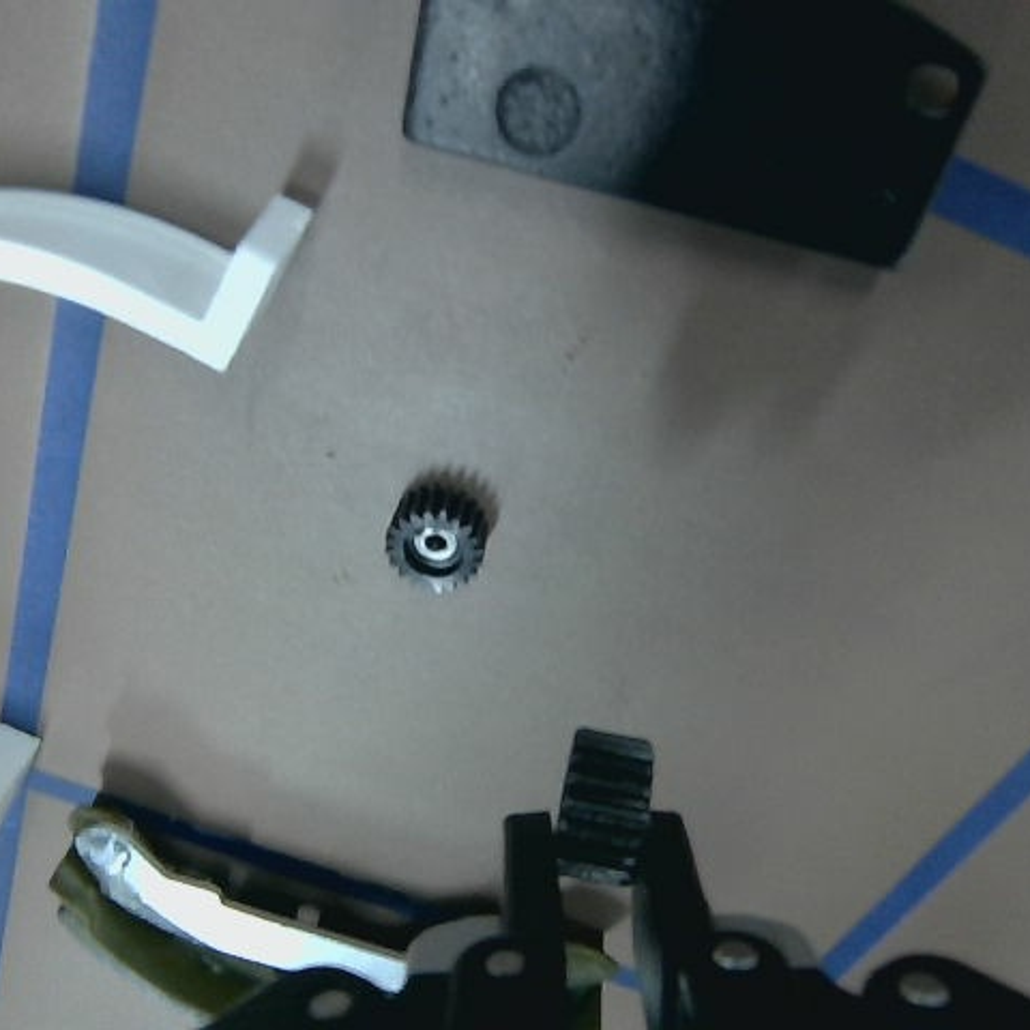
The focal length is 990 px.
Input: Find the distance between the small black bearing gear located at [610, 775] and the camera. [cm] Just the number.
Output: 15.1
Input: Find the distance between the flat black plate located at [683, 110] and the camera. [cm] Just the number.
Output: 15.4
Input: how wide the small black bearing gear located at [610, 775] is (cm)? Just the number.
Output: 1.3
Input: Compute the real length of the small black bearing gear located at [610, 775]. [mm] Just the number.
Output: 22
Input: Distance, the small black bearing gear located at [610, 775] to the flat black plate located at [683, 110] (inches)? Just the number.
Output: 4.1
